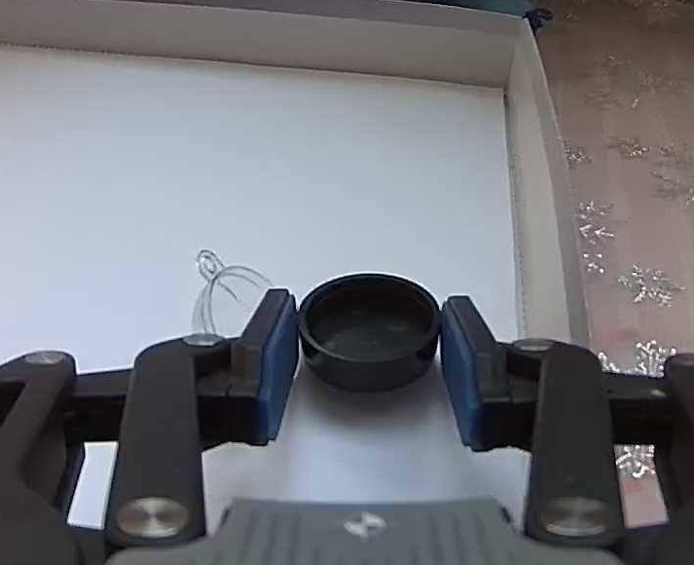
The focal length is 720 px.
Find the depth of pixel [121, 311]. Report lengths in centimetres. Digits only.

18.9

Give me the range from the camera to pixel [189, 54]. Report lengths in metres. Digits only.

0.286

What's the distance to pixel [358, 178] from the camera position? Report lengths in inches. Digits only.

9.3

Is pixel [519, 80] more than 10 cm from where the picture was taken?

yes

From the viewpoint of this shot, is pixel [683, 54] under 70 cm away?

yes

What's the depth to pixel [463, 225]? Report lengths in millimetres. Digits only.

221

